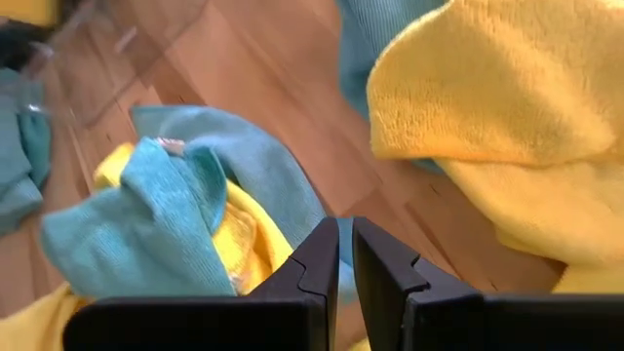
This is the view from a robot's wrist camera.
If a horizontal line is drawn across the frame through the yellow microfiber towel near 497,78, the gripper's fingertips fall below it.
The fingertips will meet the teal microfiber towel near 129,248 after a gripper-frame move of 130 millimeters to the left, 57 millimeters down and 73 millimeters forward.
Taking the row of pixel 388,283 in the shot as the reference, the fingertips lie above it.
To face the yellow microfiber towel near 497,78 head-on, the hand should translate 80 millimeters to the right and 46 millimeters up.
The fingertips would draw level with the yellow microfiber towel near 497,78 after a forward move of 71 millimeters.
